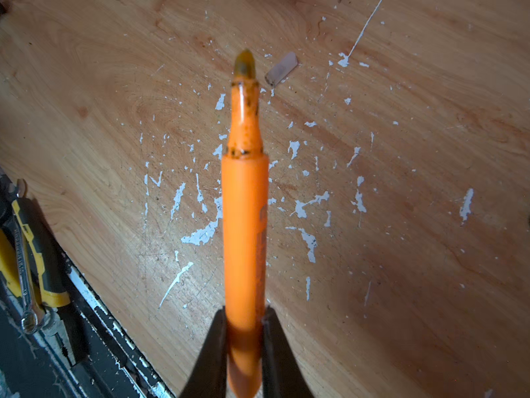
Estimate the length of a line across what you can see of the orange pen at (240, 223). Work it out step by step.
Physical size ≈ 1.3 cm
Endpoints: (223, 223), (266, 223)
Apparent size = 266 − 223 = 43 px
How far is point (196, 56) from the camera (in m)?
0.269
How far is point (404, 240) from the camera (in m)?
0.201
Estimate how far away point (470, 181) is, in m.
0.203
